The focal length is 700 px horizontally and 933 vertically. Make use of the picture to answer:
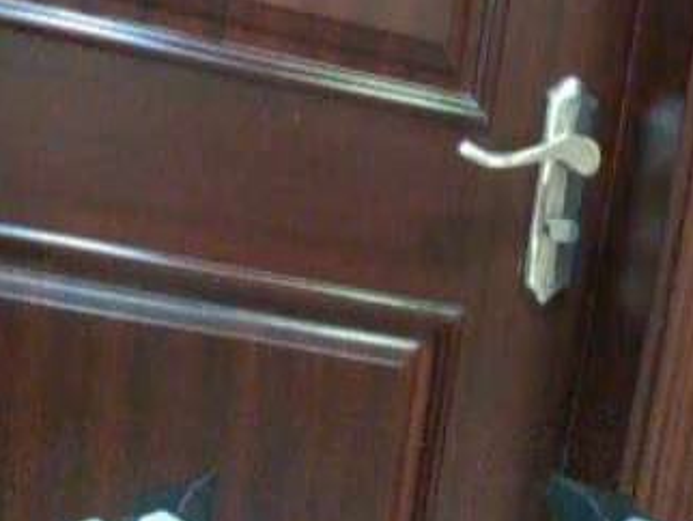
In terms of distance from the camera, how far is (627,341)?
0.581m

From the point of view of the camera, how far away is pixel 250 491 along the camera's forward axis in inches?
25.50

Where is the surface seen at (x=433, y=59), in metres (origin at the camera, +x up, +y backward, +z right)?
(0.130, -0.606, 0.075)

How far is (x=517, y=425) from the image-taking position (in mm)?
659

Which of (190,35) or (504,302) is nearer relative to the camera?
(190,35)

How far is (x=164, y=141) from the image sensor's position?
0.596 metres

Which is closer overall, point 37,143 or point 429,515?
point 37,143

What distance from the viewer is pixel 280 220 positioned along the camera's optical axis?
61.4cm

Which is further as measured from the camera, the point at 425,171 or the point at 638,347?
the point at 425,171

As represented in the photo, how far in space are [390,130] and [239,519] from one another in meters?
0.301

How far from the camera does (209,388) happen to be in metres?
0.630

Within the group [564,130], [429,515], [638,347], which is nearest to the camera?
[638,347]

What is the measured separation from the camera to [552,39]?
61.2 centimetres

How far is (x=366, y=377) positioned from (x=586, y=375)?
0.648 ft

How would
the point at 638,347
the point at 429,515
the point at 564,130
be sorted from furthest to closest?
the point at 429,515, the point at 564,130, the point at 638,347

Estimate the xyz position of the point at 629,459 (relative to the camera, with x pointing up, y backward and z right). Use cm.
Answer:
(-12.0, -56.3, 22.8)

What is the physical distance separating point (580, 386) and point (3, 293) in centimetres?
51.4

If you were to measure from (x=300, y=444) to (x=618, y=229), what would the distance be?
0.317 m

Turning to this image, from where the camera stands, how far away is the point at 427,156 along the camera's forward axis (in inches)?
24.25

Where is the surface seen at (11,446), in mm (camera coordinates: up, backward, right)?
(-124, -623, -298)

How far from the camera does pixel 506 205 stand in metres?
0.628

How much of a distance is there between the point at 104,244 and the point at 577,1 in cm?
44.0

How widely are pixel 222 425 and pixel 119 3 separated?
11.30 inches
